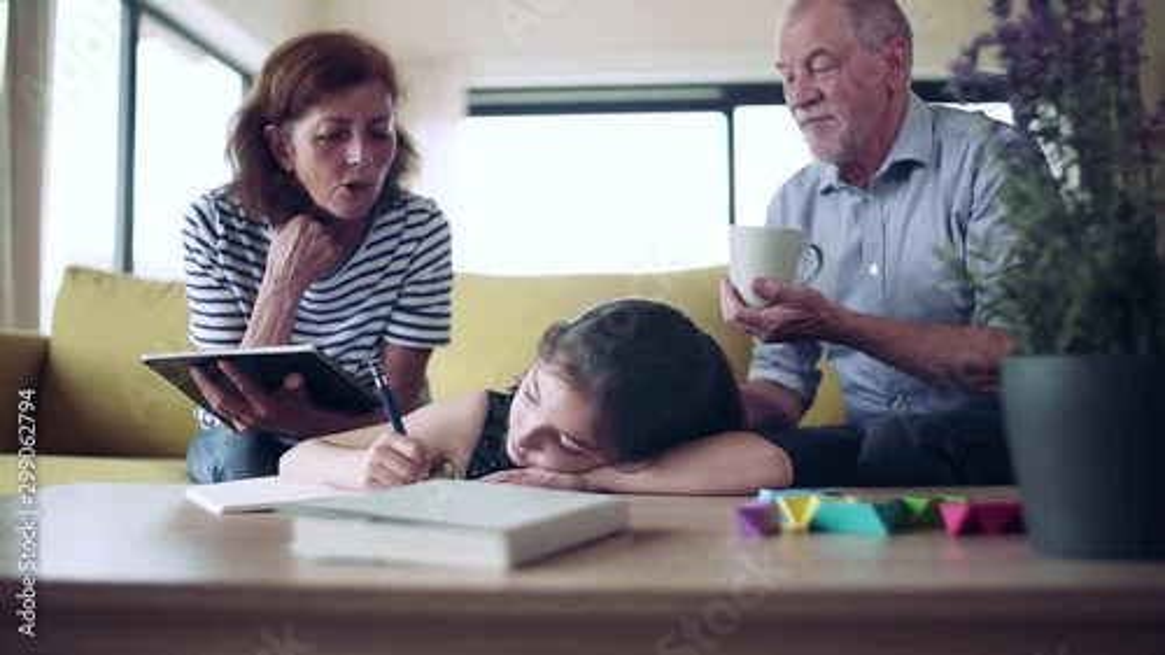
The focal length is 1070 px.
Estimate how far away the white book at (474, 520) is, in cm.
55.3
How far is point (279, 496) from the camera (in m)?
0.855
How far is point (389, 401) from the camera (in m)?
0.953
